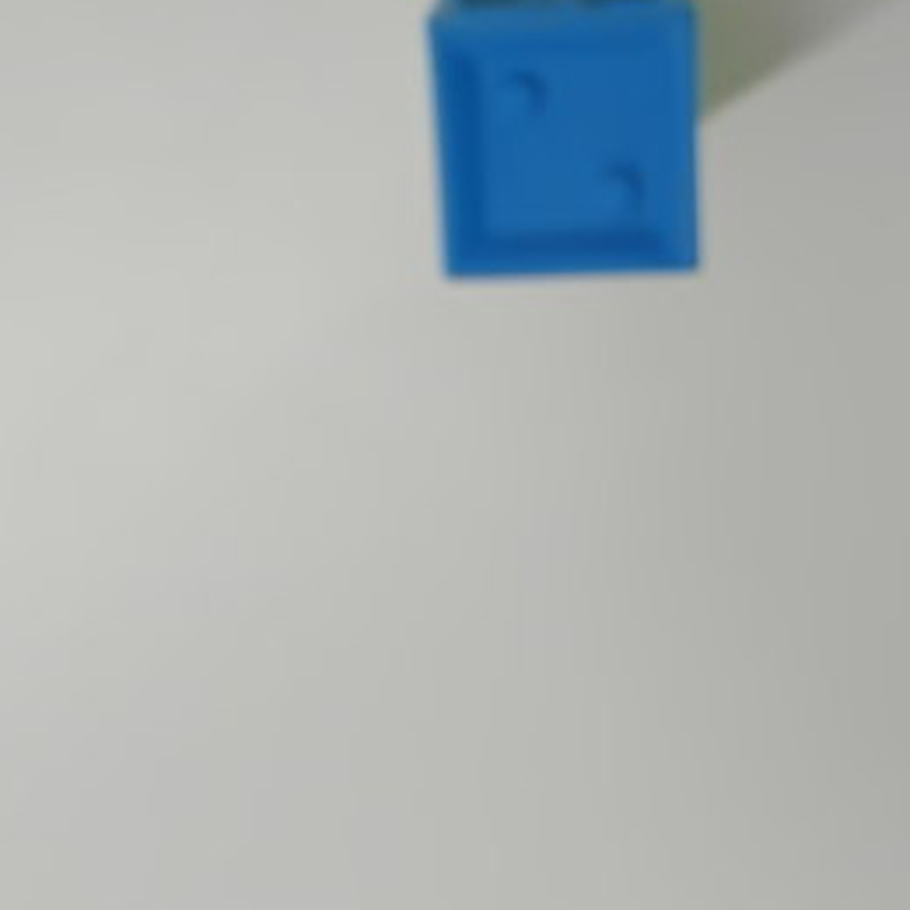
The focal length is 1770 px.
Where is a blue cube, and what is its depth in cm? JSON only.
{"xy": [561, 78], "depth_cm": 35.6}
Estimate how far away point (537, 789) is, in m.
0.518
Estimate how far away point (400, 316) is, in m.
0.477
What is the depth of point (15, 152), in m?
0.466
